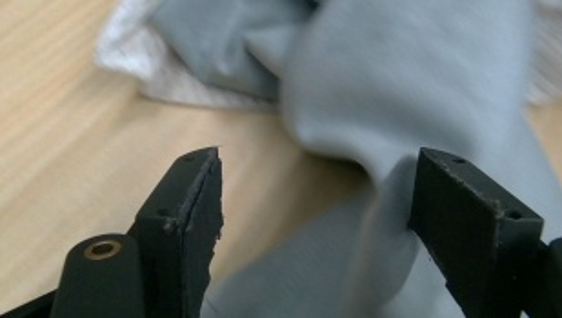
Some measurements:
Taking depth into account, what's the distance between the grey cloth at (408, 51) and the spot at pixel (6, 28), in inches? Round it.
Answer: 7 inches
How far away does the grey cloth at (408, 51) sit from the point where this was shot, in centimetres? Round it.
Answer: 13 centimetres
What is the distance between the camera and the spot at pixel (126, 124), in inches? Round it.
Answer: 7 inches
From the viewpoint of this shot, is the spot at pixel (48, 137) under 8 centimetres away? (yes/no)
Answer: no
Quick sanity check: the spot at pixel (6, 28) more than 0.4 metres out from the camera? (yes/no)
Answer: no
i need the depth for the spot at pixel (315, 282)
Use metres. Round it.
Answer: 0.14 metres
